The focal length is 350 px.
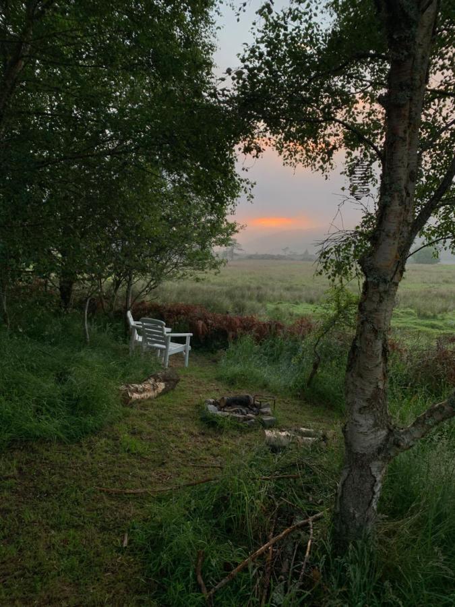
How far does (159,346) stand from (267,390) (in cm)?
240

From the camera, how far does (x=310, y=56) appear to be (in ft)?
9.75

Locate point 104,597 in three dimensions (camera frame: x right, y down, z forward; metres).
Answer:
(-0.78, 1.86, 2.22)

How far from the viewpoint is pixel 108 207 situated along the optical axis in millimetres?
5641

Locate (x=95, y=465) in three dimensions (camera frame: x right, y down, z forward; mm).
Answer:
(-1368, 1678, 3617)

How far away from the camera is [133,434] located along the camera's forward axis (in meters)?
4.41

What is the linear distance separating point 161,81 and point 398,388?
19.7 ft

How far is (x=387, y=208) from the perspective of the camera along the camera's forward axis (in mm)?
2014

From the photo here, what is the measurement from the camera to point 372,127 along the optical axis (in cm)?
389

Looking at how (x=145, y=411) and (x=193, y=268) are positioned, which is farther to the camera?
(x=193, y=268)

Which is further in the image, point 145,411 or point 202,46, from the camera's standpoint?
point 202,46

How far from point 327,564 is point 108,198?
5332mm

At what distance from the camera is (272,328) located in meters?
9.38

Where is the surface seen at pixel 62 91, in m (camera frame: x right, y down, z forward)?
(-2.29, -2.93, 4.84)

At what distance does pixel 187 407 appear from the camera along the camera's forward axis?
5.53 m

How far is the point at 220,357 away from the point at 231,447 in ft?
15.2

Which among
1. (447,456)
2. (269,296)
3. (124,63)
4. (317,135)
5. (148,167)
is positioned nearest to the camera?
(447,456)

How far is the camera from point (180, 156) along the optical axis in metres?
4.55

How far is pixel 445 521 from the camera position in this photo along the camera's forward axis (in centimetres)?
236

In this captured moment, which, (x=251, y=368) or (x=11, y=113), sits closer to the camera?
(x=11, y=113)

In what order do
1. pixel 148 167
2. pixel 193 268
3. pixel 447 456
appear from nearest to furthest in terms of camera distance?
1. pixel 447 456
2. pixel 148 167
3. pixel 193 268

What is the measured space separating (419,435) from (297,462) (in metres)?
1.37

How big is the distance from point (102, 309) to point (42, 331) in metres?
2.99
